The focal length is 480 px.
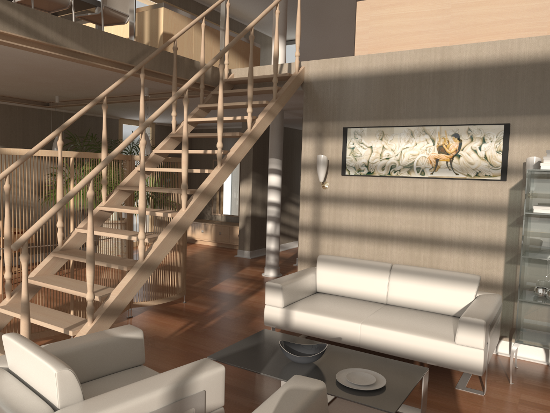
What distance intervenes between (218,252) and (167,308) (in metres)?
3.63

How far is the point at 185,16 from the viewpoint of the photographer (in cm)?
643

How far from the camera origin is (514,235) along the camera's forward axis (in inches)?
160

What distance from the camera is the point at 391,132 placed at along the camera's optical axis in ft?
15.0

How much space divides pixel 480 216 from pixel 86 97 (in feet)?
17.5

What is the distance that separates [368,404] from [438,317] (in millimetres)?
1534

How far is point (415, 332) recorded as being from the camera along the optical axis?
3.49 metres

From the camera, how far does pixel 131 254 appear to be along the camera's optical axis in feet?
15.7

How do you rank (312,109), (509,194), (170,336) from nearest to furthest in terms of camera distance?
(509,194) < (170,336) < (312,109)

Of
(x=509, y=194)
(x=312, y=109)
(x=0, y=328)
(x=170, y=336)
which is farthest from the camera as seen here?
(x=312, y=109)

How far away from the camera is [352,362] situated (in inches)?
123

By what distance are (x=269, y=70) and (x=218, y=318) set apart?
274 centimetres

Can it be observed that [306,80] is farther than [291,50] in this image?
No

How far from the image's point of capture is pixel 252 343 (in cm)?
339

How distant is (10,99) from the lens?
6.88 metres

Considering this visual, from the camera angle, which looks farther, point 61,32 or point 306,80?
point 306,80

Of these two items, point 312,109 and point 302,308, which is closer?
point 302,308

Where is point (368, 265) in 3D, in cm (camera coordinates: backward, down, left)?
(-432, 53, -85)

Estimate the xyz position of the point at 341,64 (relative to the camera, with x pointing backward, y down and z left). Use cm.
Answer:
(-484, -144, -67)

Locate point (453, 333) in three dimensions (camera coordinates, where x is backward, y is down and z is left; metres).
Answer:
(-3.47, 0.93, -1.30)

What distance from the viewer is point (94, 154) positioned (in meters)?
4.18

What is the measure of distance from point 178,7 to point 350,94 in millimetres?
6273

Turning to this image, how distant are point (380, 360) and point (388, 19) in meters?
3.33
